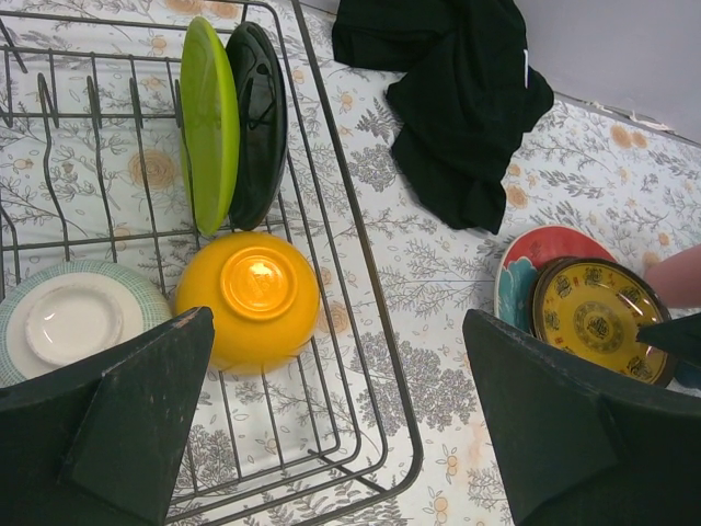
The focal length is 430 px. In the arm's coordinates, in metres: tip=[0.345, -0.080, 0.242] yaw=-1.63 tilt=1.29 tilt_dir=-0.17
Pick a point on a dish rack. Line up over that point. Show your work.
Dish rack: pixel (368, 279)
Where the gripper would land: (239, 388)
Gap right in the picture ~ 0.109 m
Gap up in the picture ~ 0.105 m
Picture right, in the arm's axes = (cos(yaw), sin(yaw)) = (cos(-1.63), sin(-1.63)) = (-0.059, -0.998)
Picture up, in the arm's axes = (-sin(yaw), cos(yaw)) = (0.998, -0.059)
Move = gap right * picture right + gap up * picture up = 0.109 * (-0.059, -0.998) + 0.105 * (0.998, -0.059) = (0.098, -0.115) m
Target = tip + move = (0.345, -0.080) + (0.098, -0.115) = (0.443, -0.195) m
Distance to move = sqrt(0.098**2 + (-0.115)**2) = 0.151 m
Lined up to begin with (within 0.02 m)? 0.151 >= 0.02, so no
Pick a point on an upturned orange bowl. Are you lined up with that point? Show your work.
Upturned orange bowl: pixel (250, 298)
Where the gripper would land: (239, 388)
Gap right in the picture ~ -0.011 m (measured in the arm's xy plane; from this camera angle, the point appears right of the landing spot)
Gap up in the picture ~ 0.048 m
Picture right, in the arm's axes = (cos(yaw), sin(yaw)) = (cos(-1.63), sin(-1.63)) = (-0.059, -0.998)
Picture up, in the arm's axes = (-sin(yaw), cos(yaw)) = (0.998, -0.059)
Move = gap right * picture right + gap up * picture up = -0.011 * (-0.059, -0.998) + 0.048 * (0.998, -0.059) = (0.049, 0.008) m
Target = tip + move = (0.345, -0.080) + (0.049, 0.008) = (0.394, -0.072) m
Distance to move = sqrt(0.049**2 + 0.008**2) = 0.050 m
Lined up (within 0.02 m)? 0.050 >= 0.02, so no
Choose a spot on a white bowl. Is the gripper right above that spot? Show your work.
White bowl: pixel (75, 319)
Where the gripper would land: (239, 388)
Gap right in the picture ~ -0.109 m
Gap up in the picture ~ 0.024 m
Picture right, in the arm's axes = (cos(yaw), sin(yaw)) = (cos(-1.63), sin(-1.63)) = (-0.059, -0.998)
Picture up, in the arm's axes = (-sin(yaw), cos(yaw)) = (0.998, -0.059)
Move = gap right * picture right + gap up * picture up = -0.109 * (-0.059, -0.998) + 0.024 * (0.998, -0.059) = (0.030, 0.107) m
Target = tip + move = (0.345, -0.080) + (0.030, 0.107) = (0.375, 0.027) m
Distance to move = sqrt(0.030**2 + 0.107**2) = 0.111 m
Lined up (within 0.02 m)? 0.111 >= 0.02, so no
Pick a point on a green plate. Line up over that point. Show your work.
Green plate: pixel (208, 122)
Where the gripper would land: (239, 388)
Gap right in the picture ~ -0.053 m
Gap up in the picture ~ 0.154 m
Picture right, in the arm's axes = (cos(yaw), sin(yaw)) = (cos(-1.63), sin(-1.63)) = (-0.059, -0.998)
Picture up, in the arm's axes = (-sin(yaw), cos(yaw)) = (0.998, -0.059)
Move = gap right * picture right + gap up * picture up = -0.053 * (-0.059, -0.998) + 0.154 * (0.998, -0.059) = (0.157, 0.044) m
Target = tip + move = (0.345, -0.080) + (0.157, 0.044) = (0.502, -0.036) m
Distance to move = sqrt(0.157**2 + 0.044**2) = 0.163 m
Lined up to begin with (within 0.02 m)? 0.163 >= 0.02, so no
